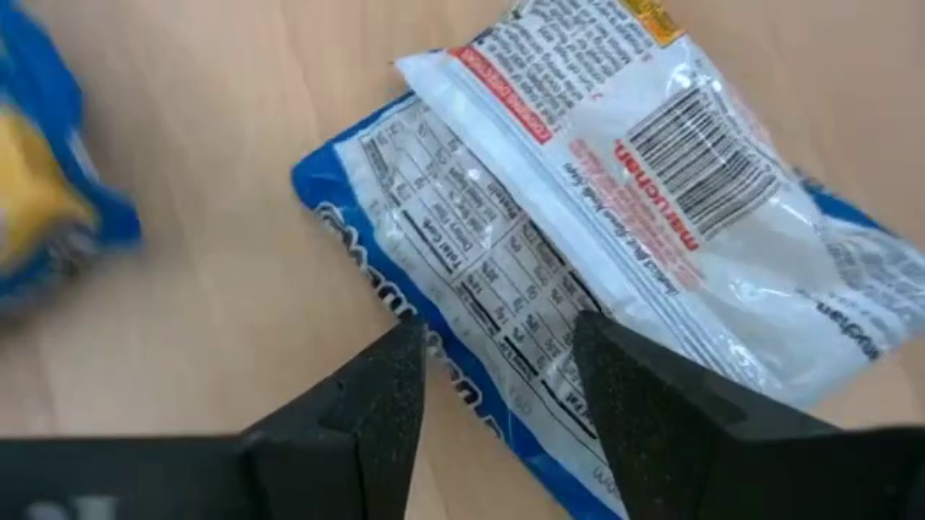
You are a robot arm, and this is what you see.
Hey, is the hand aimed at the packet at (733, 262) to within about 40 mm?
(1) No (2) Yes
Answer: 1
